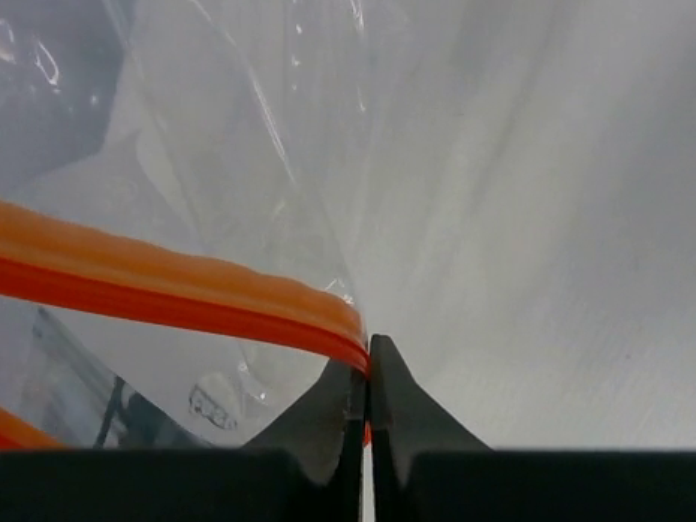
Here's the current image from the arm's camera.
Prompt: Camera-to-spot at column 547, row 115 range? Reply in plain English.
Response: I'd say 12.6 inches.

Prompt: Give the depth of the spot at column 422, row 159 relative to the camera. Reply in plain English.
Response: It's 14.6 inches away.

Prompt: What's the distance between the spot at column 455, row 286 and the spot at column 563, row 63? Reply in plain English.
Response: 5.5 inches

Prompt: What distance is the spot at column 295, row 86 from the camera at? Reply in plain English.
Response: Close to 16.9 inches.

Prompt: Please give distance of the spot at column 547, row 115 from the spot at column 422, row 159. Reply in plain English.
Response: It comes to 3.2 inches.

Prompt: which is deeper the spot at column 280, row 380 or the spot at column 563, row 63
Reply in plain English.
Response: The farther one is the spot at column 280, row 380.

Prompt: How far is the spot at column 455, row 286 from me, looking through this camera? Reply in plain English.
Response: Somewhere near 14.1 inches.

